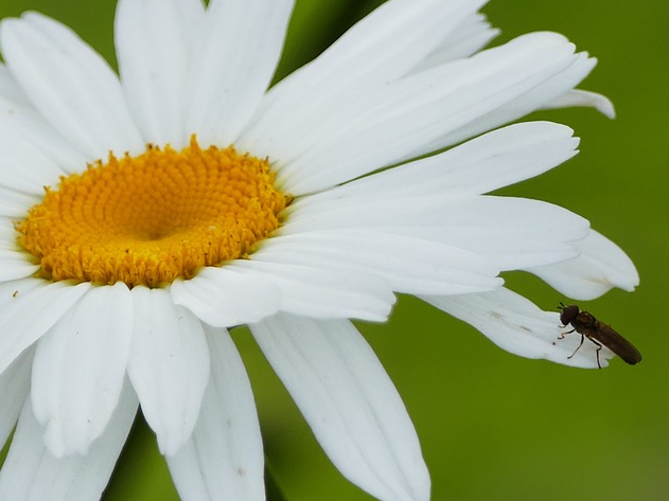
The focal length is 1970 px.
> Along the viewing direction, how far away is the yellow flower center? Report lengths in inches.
Around 6.1 in.
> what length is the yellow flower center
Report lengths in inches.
Approximately 0.8 in.
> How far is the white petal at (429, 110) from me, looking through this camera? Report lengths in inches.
It's 5.6 in away.
